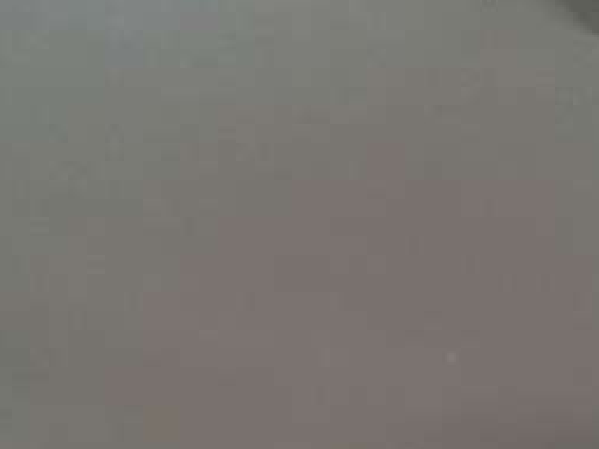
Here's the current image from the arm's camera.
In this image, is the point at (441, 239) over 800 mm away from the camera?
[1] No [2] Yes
[1]

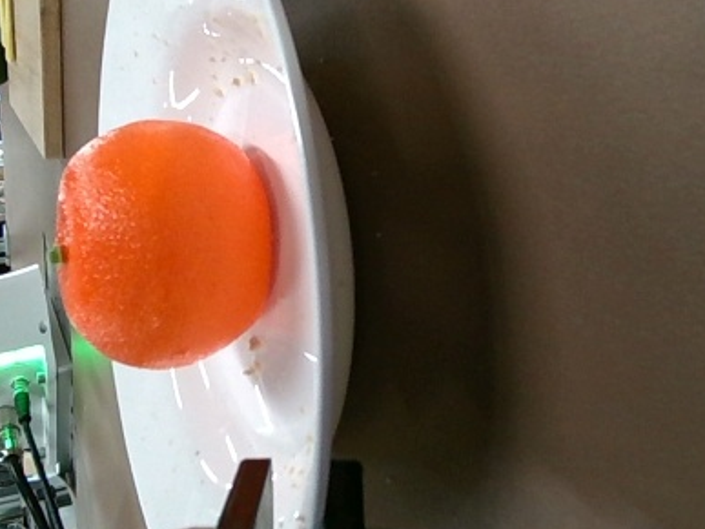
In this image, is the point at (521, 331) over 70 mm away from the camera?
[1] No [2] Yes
[2]

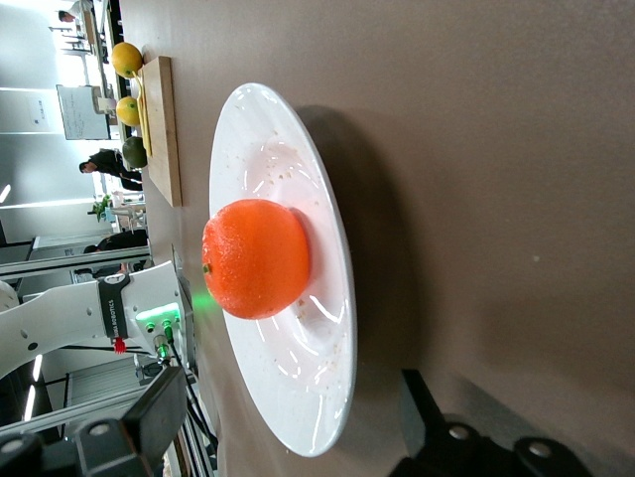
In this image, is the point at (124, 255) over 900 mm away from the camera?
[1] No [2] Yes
[2]

